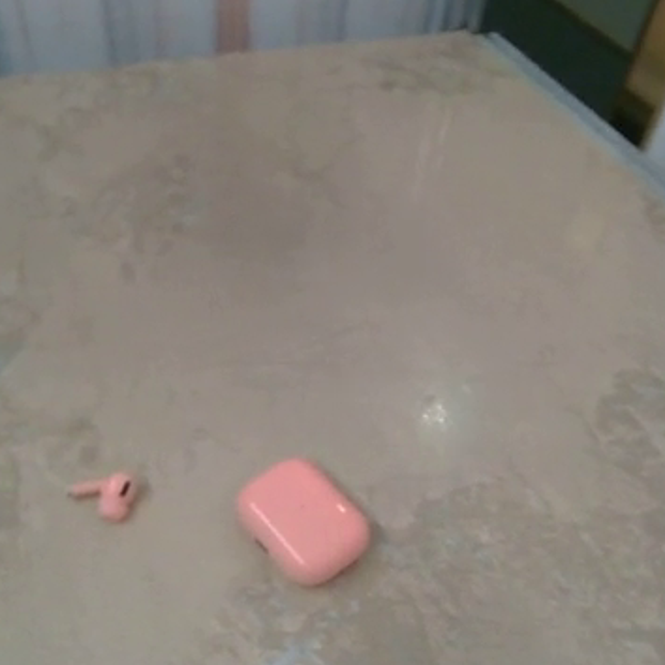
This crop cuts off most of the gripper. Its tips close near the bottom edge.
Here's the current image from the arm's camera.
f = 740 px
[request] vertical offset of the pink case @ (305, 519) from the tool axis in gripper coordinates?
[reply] 13.7 centimetres down
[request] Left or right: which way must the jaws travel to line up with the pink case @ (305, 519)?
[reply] left
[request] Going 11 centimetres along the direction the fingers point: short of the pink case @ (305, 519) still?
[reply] yep
